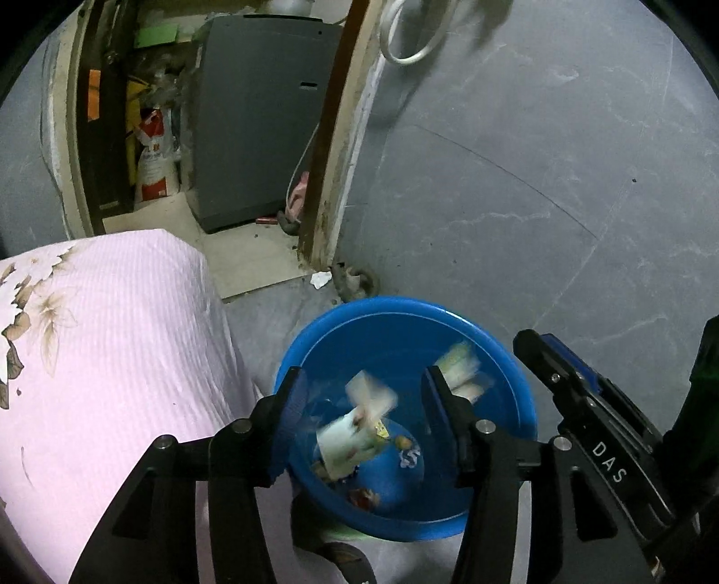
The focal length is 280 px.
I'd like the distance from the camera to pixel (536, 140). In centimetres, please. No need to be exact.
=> Roughly 38 cm
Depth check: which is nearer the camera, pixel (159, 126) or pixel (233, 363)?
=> Pixel (233, 363)
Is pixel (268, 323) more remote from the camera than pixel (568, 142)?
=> Yes
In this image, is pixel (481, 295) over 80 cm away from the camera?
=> No
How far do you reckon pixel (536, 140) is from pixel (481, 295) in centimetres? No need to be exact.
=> Roughly 37 cm
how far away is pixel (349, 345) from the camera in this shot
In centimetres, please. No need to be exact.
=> Roughly 33 cm
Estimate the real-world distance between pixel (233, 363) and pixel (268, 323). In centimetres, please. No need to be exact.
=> Roughly 55 cm
